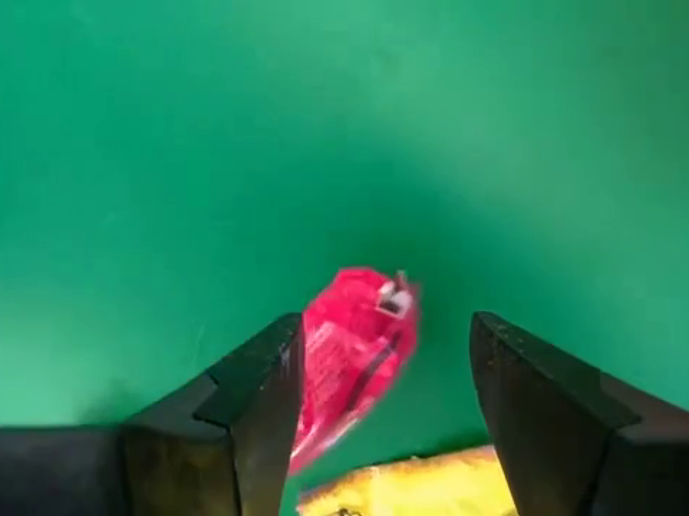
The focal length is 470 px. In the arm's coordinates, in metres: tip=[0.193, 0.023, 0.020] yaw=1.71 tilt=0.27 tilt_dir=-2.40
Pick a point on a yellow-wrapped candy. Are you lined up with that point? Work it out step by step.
Yellow-wrapped candy: pixel (412, 485)
Going straight down, the gripper lands at: (395, 312)
Gap right in the image ≈ 0.007 m
Gap up in the image ≈ -0.053 m
Image right, in the arm's axes = (cos(yaw), sin(yaw)) = (cos(1.71), sin(1.71)) = (-0.139, 0.990)
Image up, in the arm's axes = (-sin(yaw), cos(yaw)) = (-0.990, -0.139)
Move = gap right · image right + gap up · image up = 0.007 · (-0.139, 0.990) + (-0.053) · (-0.990, -0.139) = (0.051, 0.014) m
Goal = tip + move = (0.193, 0.023) + (0.051, 0.014) = (0.244, 0.037) m
Length of the move = √(0.051² + 0.014²) = 0.053 m
Lined up (within 0.02 m)? 0.053 ≥ 0.02, so no
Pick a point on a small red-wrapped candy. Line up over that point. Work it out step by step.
Small red-wrapped candy: pixel (355, 351)
Going straight down, the gripper lands at: (395, 312)
Gap right in the image ≈ -0.010 m
Gap up in the image ≈ -0.011 m
Image right, in the arm's axes = (cos(yaw), sin(yaw)) = (cos(1.71), sin(1.71)) = (-0.139, 0.990)
Image up, in the arm's axes = (-sin(yaw), cos(yaw)) = (-0.990, -0.139)
Move = gap right · image right + gap up · image up = -0.010 · (-0.139, 0.990) + (-0.011) · (-0.990, -0.139) = (0.012, -0.008) m
Goal = tip + move = (0.193, 0.023) + (0.012, -0.008) = (0.205, 0.015) m
Length of the move = √(0.012² + (-0.008)²) = 0.014 m
Lined up already (within 0.02 m)? 0.014 < 0.02, so yes
